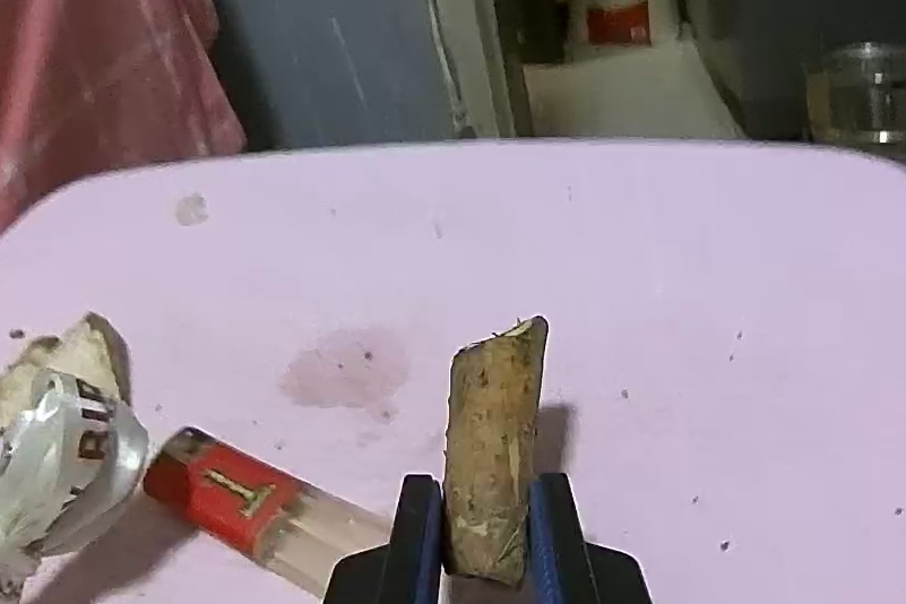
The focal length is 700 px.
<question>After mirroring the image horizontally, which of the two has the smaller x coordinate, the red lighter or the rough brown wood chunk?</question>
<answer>the rough brown wood chunk</answer>
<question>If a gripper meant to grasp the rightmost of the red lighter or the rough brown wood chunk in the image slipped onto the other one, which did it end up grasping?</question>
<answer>the red lighter</answer>
